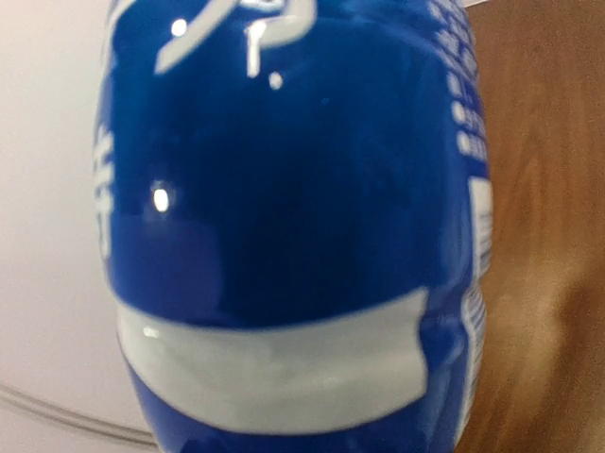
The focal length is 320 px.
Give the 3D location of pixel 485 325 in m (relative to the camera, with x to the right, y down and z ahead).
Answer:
(0.176, 0.090, 0.280)

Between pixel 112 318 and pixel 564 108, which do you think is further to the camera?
pixel 112 318

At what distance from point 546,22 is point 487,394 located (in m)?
0.59

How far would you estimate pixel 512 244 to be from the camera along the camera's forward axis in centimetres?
29.7

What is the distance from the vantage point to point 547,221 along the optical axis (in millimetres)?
274

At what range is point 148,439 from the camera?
50.0cm

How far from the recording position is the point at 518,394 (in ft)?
0.73

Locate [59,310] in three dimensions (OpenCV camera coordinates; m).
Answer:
(-0.426, 0.125, 0.414)

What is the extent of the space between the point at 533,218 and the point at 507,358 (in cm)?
15.2

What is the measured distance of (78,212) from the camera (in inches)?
16.88

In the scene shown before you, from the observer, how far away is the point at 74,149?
1.353 ft

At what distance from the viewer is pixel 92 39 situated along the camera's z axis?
0.40 meters

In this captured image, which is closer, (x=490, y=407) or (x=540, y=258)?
(x=490, y=407)

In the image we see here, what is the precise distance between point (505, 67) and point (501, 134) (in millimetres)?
154

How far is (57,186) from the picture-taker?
40.2cm

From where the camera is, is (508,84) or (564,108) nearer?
(564,108)

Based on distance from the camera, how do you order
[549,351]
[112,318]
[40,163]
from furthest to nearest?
1. [112,318]
2. [40,163]
3. [549,351]

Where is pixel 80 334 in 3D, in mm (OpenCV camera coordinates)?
(-400, 171, 437)

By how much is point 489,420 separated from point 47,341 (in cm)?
64.3

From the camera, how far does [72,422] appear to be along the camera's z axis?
0.41 meters

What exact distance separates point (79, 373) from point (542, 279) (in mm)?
700

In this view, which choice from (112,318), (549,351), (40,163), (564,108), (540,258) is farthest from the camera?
(112,318)

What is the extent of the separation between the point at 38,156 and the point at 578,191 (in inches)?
29.31
